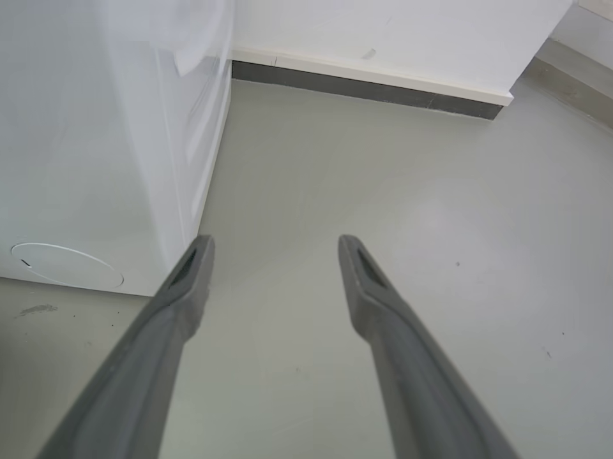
Is the spot at (606, 201) more in the foreground than the spot at (124, 171)? no
How far from the spot at (287, 437) is the wall skirting at (368, 89), in mm? 757 mm
The spot at (408, 97) is less than 390 mm from camera, true? no
Between the spot at (281, 95) and the spot at (606, 201), how far is it, in mm? 786 mm
How far is the wall skirting at (368, 89) from me, looking through this camera, in mm? 801 mm
Verify: the spot at (13, 350) has smaller depth from the camera than the spot at (281, 95). yes
Does the spot at (287, 437) lie farther from the camera than the spot at (559, 157)? no
